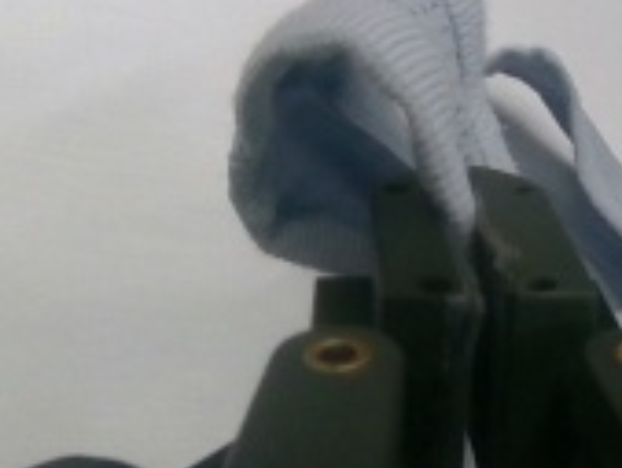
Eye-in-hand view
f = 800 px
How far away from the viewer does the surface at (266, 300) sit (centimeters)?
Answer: I'd estimate 23.6 cm.
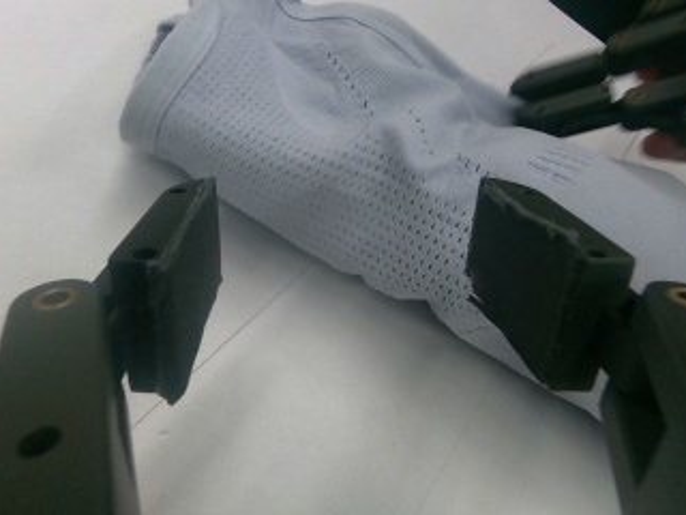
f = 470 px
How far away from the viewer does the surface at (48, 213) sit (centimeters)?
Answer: I'd estimate 17.0 cm.
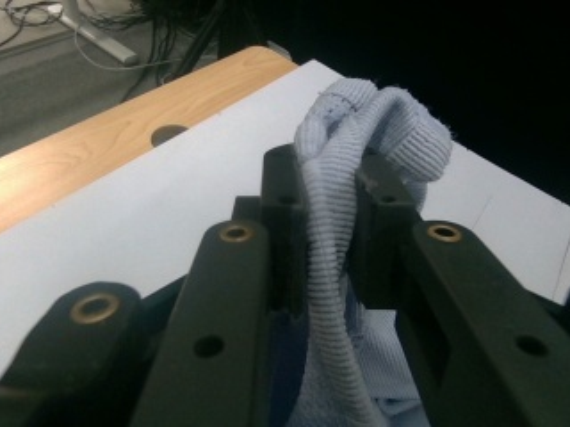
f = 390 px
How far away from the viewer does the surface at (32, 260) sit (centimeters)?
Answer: I'd estimate 29.7 cm.
